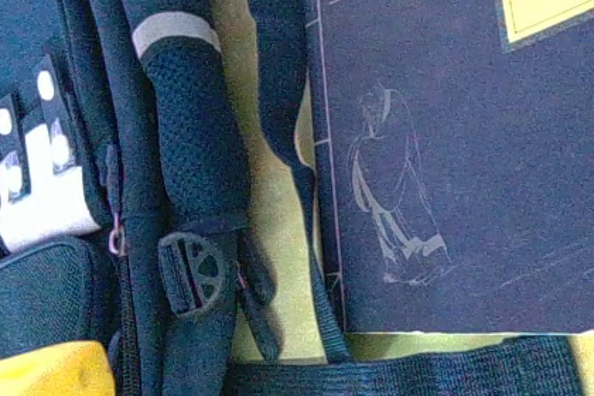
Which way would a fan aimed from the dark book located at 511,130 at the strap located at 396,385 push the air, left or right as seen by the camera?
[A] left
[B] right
A
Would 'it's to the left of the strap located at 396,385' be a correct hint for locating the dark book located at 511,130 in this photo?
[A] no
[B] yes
A
